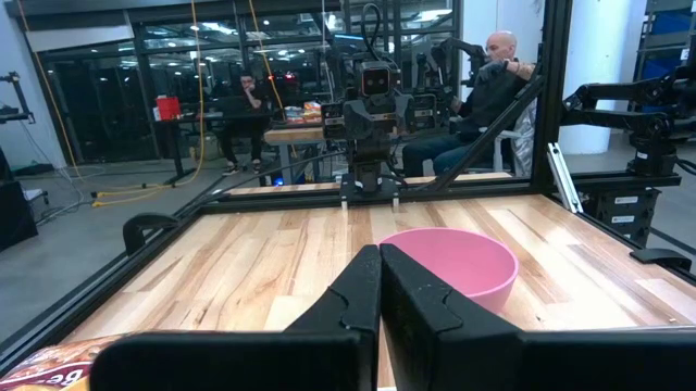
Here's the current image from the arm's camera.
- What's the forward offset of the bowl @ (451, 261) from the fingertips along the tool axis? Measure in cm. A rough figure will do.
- approximately 27 cm
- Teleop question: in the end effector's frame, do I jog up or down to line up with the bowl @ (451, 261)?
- down
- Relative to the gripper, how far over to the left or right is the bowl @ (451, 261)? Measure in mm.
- right by 110 mm
